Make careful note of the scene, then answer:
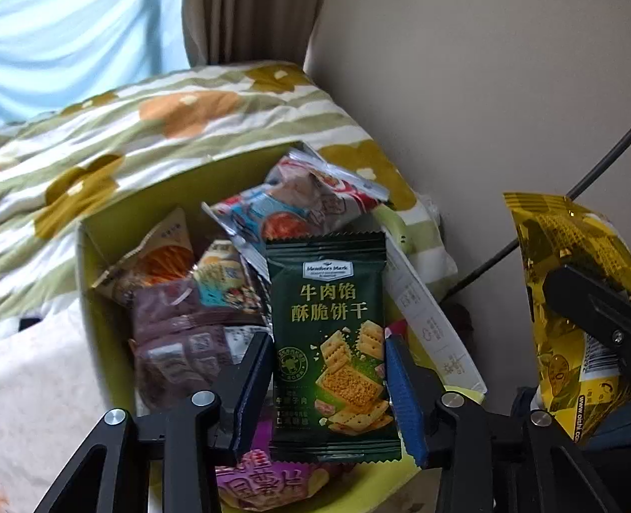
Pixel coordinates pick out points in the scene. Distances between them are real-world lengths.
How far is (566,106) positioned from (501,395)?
82.6 cm

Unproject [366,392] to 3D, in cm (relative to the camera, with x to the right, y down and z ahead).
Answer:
(1.9, 5.1, 10.8)

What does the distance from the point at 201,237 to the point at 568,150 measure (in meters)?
0.693

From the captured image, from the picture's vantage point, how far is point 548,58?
40.6 centimetres

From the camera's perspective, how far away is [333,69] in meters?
1.080

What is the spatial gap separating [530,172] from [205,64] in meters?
1.237

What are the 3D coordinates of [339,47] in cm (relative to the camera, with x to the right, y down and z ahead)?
(8.2, -80.9, 99.6)

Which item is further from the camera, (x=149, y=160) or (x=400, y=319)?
(x=149, y=160)

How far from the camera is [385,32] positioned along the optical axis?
0.777 metres

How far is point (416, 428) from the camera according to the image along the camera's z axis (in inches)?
2.77

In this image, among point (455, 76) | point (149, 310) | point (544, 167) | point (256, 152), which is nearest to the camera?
point (149, 310)

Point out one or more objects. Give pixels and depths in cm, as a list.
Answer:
- orange packet (160,263): 26.3 cm
- purple bag (265,483): 15.4 cm
- yellow-green box (102,308): 21.5 cm
- brown wrapped pack (180,338): 16.4 cm
- red-and-blue packet (300,198): 22.7 cm

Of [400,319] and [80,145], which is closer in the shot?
[400,319]

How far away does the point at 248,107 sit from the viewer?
2.708 ft

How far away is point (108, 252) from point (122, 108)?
0.753m

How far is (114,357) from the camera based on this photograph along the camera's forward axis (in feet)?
0.645

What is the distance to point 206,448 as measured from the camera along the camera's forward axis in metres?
0.064

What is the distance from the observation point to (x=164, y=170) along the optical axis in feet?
2.195
